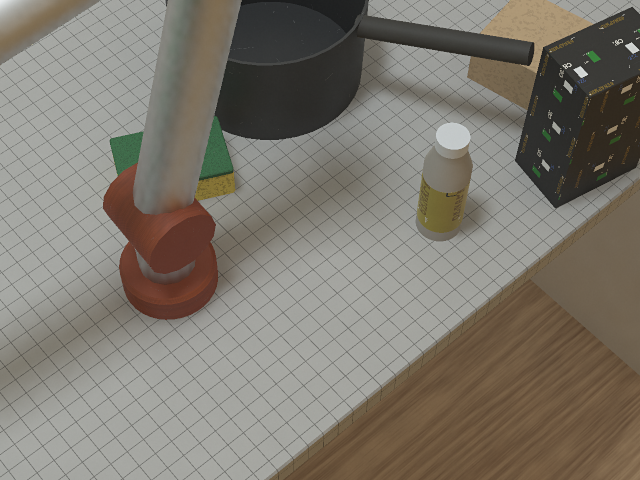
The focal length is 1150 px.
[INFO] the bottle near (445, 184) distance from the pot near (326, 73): 6.9 inches.
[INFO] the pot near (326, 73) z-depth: 43.6 inches.
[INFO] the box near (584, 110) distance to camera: 39.4 inches.
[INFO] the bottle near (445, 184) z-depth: 40.4 inches.
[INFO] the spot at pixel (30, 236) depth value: 43.3 inches.
